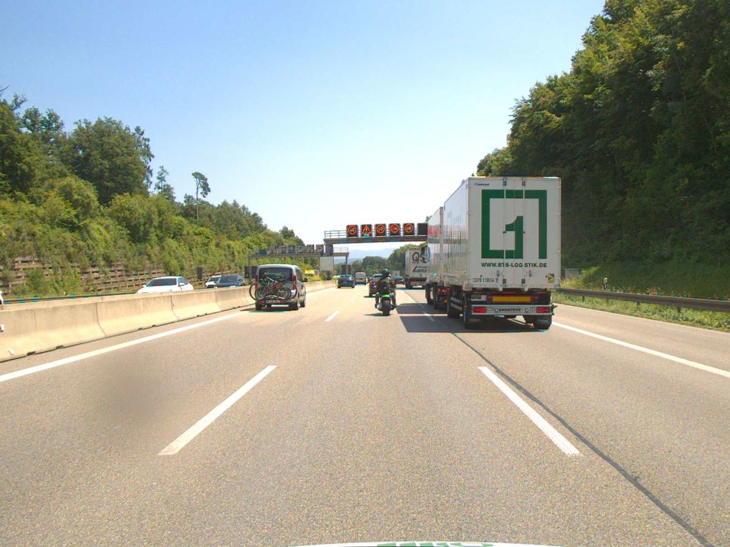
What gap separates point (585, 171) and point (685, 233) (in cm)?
3045

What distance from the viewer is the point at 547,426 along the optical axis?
7.34 m

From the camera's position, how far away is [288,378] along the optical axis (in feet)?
35.4

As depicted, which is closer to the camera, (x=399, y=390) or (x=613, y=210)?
(x=399, y=390)

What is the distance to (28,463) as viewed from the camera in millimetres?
6007

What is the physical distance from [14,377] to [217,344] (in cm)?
522

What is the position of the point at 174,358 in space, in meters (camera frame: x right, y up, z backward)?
(-3.41, -1.45, -13.36)

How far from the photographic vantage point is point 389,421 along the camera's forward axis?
762 cm

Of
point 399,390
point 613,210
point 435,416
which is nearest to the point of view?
point 435,416

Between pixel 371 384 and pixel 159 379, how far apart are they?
3.16m

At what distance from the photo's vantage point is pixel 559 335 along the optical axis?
18.9m

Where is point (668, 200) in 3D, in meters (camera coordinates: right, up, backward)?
(18.58, 4.28, -44.40)

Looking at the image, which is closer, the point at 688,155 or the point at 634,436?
the point at 634,436

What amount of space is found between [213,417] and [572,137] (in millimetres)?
62432

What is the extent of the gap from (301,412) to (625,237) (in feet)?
147

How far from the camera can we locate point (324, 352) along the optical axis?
14.3 meters

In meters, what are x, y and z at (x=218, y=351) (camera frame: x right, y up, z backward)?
(-2.86, -1.46, -14.53)

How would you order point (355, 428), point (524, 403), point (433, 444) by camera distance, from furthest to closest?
point (524, 403)
point (355, 428)
point (433, 444)

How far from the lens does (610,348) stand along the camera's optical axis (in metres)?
15.0

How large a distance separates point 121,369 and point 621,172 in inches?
2281

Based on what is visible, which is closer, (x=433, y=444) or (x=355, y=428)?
(x=433, y=444)

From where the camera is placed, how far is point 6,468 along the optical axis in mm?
5922

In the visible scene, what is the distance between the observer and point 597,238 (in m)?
60.0
